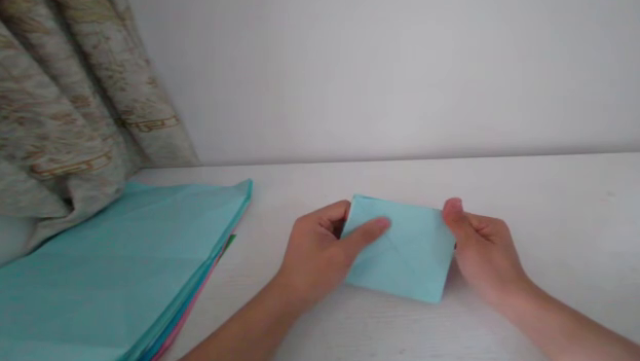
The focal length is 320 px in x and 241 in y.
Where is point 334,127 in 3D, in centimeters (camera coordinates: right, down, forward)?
(2.7, -12.9, 57.8)

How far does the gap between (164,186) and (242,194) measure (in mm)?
137

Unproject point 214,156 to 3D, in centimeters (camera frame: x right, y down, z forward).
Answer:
(-18.6, -6.3, 62.4)

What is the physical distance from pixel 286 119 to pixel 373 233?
0.405m

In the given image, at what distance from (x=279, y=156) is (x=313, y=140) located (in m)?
0.070

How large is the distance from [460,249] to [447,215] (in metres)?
0.038

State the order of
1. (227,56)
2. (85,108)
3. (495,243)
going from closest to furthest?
1. (495,243)
2. (85,108)
3. (227,56)

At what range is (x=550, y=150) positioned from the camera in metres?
0.484

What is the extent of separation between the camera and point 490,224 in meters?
0.288

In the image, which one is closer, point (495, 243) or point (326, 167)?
point (495, 243)

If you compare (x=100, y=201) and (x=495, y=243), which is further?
(x=100, y=201)

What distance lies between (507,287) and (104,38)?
1.733 ft

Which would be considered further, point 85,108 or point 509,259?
point 85,108

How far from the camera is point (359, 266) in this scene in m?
0.331

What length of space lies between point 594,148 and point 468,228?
1.309ft

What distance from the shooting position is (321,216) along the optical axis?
313 millimetres

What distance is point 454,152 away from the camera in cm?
51.6

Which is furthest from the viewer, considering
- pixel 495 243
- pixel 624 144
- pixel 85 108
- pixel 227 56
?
pixel 227 56

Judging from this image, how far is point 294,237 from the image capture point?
0.309 meters

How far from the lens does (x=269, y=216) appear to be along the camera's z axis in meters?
0.460

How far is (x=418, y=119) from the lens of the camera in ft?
1.721

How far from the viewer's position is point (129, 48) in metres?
0.404

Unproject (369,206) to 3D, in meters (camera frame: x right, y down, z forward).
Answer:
(0.048, 0.032, 0.316)
